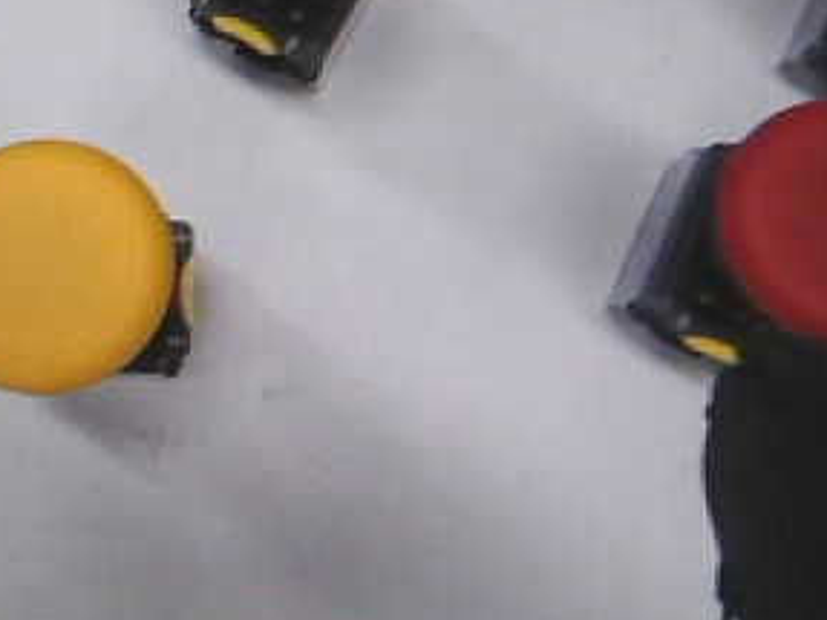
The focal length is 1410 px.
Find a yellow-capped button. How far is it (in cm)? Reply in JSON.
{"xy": [44, 269], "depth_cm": 20.9}
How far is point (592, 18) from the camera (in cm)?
29.8
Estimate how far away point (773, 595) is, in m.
0.11
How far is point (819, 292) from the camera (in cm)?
21.1
